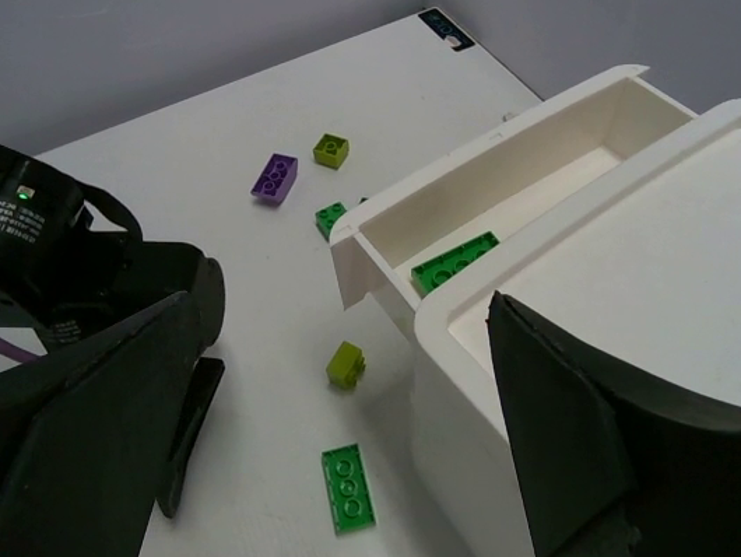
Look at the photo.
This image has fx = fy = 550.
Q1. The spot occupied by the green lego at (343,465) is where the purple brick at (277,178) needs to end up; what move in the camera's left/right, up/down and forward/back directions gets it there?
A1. Right: 8.3 cm / down: 26.2 cm / back: 17.3 cm

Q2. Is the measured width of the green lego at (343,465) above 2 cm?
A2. Yes

